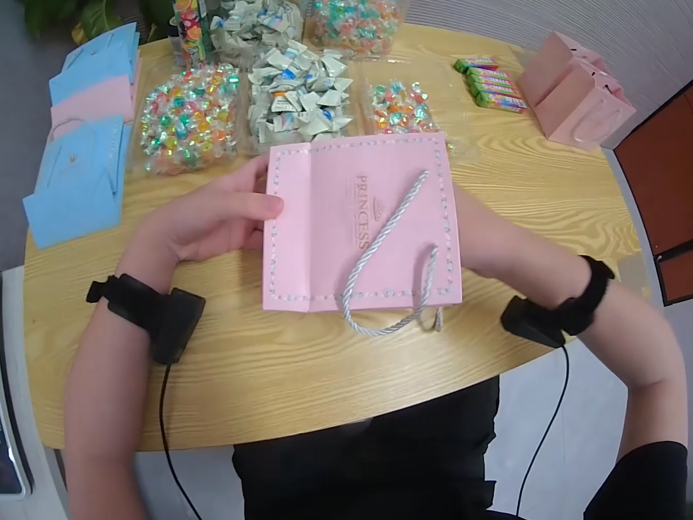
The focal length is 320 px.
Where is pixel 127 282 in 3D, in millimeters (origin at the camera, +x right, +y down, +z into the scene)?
(-187, 17, 226)

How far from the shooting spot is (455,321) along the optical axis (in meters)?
0.327

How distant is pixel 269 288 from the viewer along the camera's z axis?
0.233 m

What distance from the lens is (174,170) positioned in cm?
30.4

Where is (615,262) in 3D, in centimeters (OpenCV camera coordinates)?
(44.5, -0.3, 39.2)

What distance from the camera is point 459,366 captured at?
315 mm

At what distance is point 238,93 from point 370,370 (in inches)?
12.83

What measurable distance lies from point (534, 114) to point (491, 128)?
0.126 m

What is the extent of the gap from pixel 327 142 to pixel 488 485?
546 millimetres

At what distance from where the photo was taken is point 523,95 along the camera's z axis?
0.460m

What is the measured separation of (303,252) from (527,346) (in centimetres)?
28.9

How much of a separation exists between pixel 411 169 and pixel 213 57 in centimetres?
34.3

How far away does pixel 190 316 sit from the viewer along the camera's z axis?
0.254m

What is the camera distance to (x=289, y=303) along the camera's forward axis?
0.232 meters

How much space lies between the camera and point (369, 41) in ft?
1.270

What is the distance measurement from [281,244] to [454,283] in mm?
129

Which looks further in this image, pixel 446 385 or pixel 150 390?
pixel 446 385

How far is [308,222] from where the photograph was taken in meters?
0.245

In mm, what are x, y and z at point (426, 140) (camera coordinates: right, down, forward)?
(63, -95, 235)
